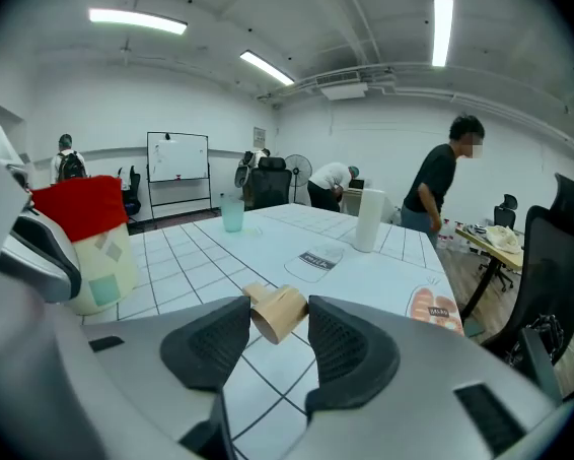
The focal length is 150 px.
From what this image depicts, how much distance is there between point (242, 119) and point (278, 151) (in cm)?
143.3

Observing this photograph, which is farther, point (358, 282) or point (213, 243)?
point (213, 243)

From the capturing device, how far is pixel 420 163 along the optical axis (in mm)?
2317

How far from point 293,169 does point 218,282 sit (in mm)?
3744

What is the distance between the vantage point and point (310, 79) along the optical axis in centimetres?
244.7

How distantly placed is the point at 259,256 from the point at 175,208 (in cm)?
329.2

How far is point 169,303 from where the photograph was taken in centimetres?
19.7

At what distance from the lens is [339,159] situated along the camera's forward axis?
3.35m

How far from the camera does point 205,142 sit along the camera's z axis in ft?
8.72

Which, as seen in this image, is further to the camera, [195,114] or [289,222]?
[195,114]

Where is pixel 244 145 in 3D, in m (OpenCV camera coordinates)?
(-1.082, -2.174, 3.551)

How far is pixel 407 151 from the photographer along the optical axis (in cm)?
241.7

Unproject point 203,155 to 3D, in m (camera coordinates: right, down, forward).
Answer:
(-1.733, -1.526, 2.724)

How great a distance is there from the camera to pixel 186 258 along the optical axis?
0.32 m

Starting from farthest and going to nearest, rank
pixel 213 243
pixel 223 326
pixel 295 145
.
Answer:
1. pixel 295 145
2. pixel 213 243
3. pixel 223 326

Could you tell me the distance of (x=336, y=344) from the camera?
0.07 meters

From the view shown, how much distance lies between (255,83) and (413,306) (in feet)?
15.18

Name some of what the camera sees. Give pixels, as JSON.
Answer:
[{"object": "container", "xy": [85, 231]}]
